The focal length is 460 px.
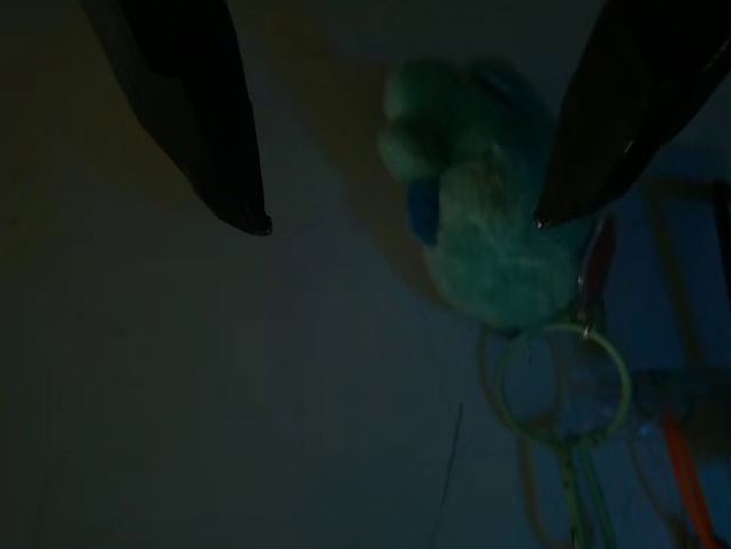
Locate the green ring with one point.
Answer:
(561, 382)

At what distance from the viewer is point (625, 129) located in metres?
0.078

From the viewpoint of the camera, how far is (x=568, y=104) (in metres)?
0.094

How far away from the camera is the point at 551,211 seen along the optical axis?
11.0 centimetres

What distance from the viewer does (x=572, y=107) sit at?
0.092 meters

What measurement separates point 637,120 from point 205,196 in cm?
8.1

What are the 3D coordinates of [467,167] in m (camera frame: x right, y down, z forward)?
(0.030, -0.032, 0.136)

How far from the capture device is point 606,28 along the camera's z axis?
3.09 inches

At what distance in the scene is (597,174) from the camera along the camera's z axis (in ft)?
0.290

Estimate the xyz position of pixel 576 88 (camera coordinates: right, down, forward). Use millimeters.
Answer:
(42, -37, 90)

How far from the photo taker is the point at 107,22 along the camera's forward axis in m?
0.064

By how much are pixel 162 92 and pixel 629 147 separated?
0.079 meters

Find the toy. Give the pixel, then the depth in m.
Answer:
[486,235], 0.136 m

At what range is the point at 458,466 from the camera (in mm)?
169
